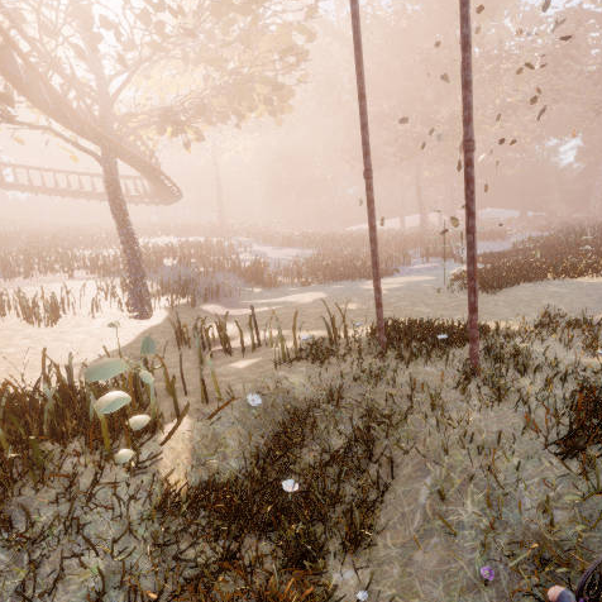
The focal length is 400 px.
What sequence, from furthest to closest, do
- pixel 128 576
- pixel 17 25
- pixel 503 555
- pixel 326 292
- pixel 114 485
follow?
pixel 326 292 > pixel 17 25 > pixel 114 485 > pixel 128 576 > pixel 503 555

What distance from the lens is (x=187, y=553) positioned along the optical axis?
4.68 metres

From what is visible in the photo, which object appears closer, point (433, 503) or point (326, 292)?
point (433, 503)

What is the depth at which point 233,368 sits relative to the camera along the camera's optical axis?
9423 mm

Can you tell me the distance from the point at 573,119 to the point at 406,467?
70136 mm

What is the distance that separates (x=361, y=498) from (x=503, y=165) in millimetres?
85571

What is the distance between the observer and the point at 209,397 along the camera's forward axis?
7.66 metres

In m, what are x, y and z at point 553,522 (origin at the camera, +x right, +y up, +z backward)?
(2.65, -2.34, -4.04)

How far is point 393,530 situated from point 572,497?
6.55ft

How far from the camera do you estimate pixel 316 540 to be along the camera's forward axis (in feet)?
15.3

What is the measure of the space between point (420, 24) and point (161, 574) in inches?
2539

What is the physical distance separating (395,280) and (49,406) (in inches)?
700

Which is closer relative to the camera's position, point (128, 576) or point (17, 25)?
point (128, 576)

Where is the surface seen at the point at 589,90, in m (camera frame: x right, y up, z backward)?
(38.91, 27.93, -57.27)

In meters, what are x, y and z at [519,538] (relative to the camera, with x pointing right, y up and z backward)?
(2.33, -2.54, -4.08)

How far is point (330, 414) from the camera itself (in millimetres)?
6592

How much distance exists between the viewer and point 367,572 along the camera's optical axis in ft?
14.4

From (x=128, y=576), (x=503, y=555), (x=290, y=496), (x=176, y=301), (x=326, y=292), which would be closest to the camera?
(x=503, y=555)

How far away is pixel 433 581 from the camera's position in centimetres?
401

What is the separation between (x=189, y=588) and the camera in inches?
163

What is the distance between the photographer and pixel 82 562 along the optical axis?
4.04 m

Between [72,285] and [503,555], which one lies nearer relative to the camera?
[503,555]

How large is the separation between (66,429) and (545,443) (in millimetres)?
6663
